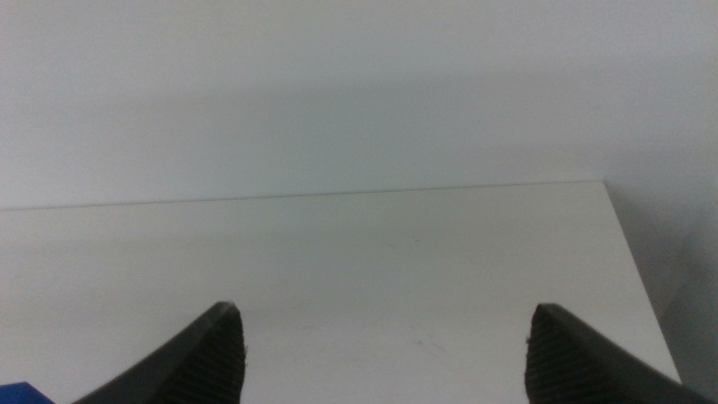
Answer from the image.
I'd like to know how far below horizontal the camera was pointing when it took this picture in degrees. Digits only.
44
